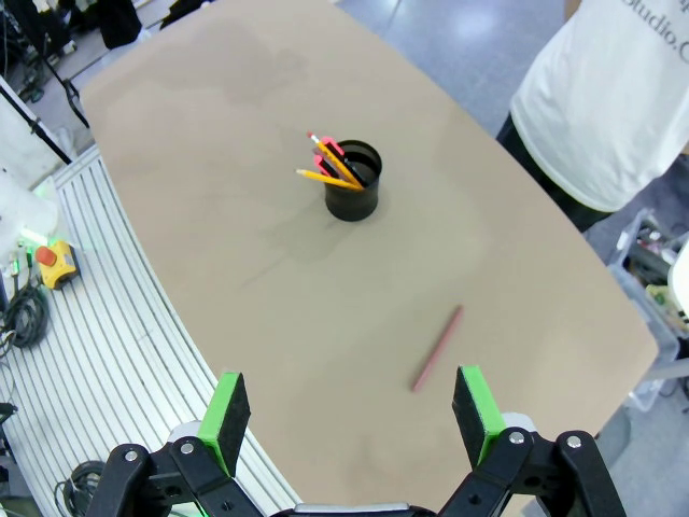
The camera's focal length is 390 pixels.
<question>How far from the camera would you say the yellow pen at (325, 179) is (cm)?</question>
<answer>48.9 centimetres</answer>
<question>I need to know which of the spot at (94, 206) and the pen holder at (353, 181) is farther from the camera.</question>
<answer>The spot at (94, 206)</answer>
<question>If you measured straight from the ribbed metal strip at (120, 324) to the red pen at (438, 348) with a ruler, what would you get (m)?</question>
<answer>0.604 metres</answer>
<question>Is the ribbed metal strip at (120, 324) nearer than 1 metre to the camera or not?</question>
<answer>Yes</answer>
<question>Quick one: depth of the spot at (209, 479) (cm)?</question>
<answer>8.6 centimetres</answer>
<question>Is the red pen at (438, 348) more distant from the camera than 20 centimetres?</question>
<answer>Yes</answer>
